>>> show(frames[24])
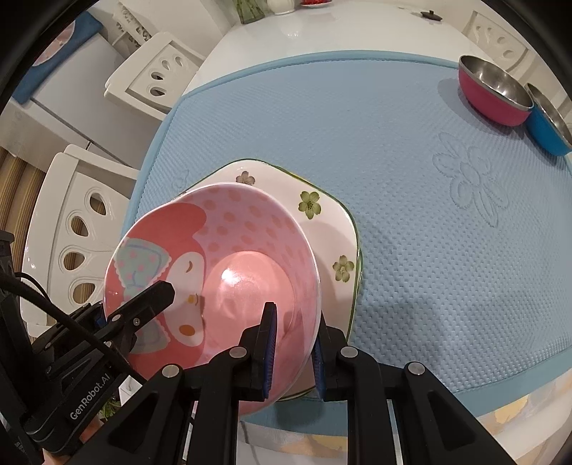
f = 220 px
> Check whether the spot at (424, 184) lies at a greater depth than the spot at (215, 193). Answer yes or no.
Yes.
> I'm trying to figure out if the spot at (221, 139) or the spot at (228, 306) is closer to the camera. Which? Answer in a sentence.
Of the spot at (221, 139) and the spot at (228, 306), the camera is closer to the spot at (228, 306).
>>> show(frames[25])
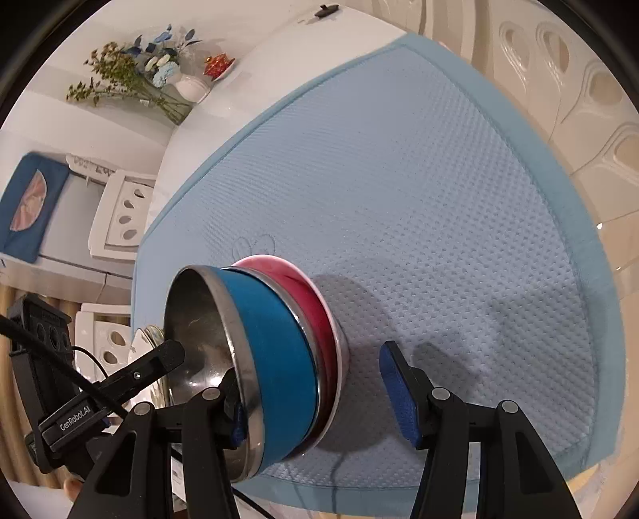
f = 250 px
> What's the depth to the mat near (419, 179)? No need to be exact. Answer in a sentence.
Measured from the camera, the mat near (419, 179) is 6 inches away.
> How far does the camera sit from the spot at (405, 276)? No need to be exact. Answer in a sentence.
The z-distance from the camera to the spot at (405, 276) is 6 inches.
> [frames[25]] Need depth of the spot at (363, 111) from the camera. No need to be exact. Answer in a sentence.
Looking through the camera, the spot at (363, 111) is about 8 inches away.
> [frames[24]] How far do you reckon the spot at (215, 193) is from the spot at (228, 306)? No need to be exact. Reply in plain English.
Straight-line distance, the spot at (215, 193) to the spot at (228, 306): 3 inches.
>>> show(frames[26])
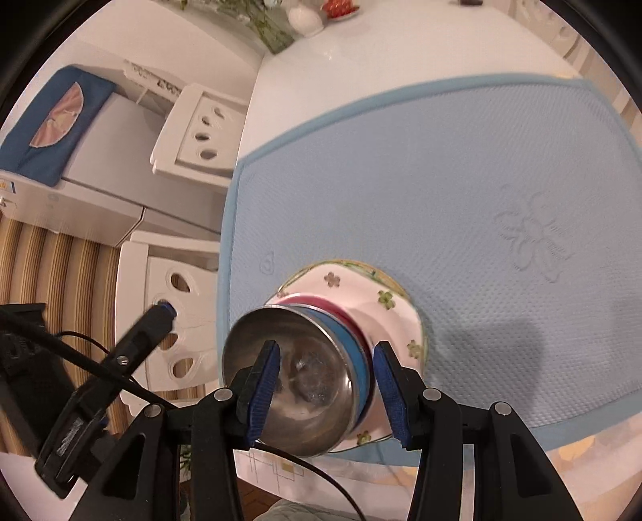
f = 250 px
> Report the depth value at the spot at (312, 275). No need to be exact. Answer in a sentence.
Along the camera's viewing axis, the spot at (312, 275) is 10 inches out.
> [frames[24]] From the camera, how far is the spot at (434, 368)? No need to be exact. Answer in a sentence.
The camera is separated from the spot at (434, 368) by 5 inches.
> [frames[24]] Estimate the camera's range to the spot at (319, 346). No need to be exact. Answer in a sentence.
The range from the camera to the spot at (319, 346) is 3 inches.
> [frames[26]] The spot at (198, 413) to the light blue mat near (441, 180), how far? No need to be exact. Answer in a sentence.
Going straight from the spot at (198, 413) to the light blue mat near (441, 180) covers 12 inches.
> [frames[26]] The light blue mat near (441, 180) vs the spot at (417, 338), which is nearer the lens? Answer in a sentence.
Between the light blue mat near (441, 180) and the spot at (417, 338), the lens is nearest to the spot at (417, 338).
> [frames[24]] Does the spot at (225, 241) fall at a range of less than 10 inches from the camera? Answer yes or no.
Yes.
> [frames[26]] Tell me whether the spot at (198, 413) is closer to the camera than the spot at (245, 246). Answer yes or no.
Yes.
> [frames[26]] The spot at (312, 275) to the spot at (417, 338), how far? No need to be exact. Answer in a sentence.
The 3D distance between the spot at (312, 275) and the spot at (417, 338) comes to 5 inches.
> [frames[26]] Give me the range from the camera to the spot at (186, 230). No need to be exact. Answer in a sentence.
The spot at (186, 230) appears at a camera distance of 37 inches.
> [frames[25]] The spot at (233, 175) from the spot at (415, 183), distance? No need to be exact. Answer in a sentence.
The segment joining the spot at (233, 175) and the spot at (415, 183) has a length of 10 inches.
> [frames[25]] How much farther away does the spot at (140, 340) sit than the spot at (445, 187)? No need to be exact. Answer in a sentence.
The front-to-back separation from the spot at (445, 187) back to the spot at (140, 340) is 6 inches.
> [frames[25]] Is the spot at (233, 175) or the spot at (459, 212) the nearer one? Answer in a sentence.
Checking the spot at (233, 175) against the spot at (459, 212), the one with less depth is the spot at (459, 212).
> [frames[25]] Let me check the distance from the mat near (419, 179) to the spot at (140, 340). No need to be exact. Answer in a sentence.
From the mat near (419, 179) to the spot at (140, 340) it is 16 inches.
